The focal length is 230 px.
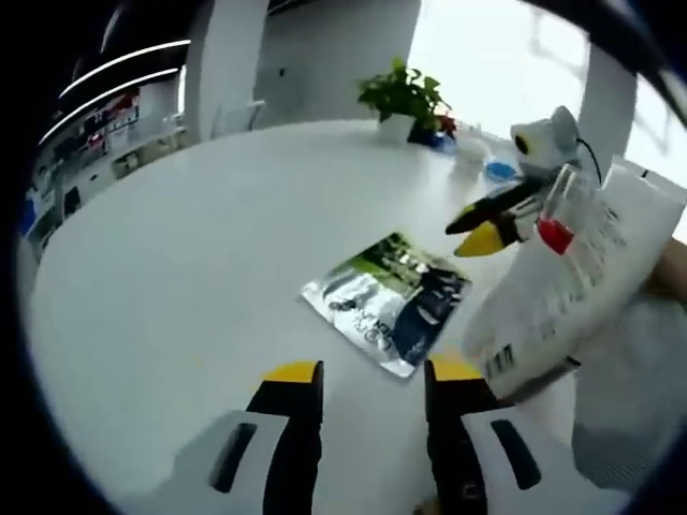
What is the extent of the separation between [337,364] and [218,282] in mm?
140

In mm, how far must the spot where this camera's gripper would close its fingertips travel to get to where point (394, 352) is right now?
54

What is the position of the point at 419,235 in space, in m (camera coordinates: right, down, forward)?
(0.072, -0.040, 0.303)

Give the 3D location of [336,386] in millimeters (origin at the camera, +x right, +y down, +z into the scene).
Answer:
(-21, 85, 142)

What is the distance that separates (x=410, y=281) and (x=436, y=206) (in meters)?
0.217

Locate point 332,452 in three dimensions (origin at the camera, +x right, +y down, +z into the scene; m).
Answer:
(-0.021, 0.117, 0.106)

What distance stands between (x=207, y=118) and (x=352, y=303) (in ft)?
8.377

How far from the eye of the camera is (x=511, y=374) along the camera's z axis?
0.313 ft

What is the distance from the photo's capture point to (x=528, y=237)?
0.563 feet

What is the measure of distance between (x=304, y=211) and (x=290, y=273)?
121mm

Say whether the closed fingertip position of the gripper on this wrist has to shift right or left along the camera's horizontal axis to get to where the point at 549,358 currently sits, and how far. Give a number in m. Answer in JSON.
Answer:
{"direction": "right", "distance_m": 0.093}

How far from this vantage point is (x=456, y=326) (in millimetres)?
196

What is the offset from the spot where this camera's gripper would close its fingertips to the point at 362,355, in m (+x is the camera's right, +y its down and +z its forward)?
(0.000, 0.019, 0.040)

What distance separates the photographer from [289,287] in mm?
202

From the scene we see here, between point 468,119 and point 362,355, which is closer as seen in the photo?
point 362,355

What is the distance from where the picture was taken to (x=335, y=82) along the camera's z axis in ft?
6.080

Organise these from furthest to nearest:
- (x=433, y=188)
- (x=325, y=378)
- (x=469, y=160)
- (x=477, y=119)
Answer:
(x=477, y=119) → (x=469, y=160) → (x=433, y=188) → (x=325, y=378)

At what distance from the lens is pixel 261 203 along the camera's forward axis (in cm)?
31.0

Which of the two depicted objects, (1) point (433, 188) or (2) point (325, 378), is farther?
(1) point (433, 188)

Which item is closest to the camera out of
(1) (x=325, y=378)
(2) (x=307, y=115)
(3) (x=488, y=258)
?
(1) (x=325, y=378)

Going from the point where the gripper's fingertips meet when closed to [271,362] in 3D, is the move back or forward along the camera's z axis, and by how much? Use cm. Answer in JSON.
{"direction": "forward", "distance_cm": 2.2}

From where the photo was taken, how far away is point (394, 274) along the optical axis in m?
0.236

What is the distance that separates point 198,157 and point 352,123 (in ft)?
2.935

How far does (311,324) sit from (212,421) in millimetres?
114

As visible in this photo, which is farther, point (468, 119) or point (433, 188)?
point (468, 119)

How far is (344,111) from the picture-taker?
205.8cm

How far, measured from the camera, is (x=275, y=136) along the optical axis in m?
0.678
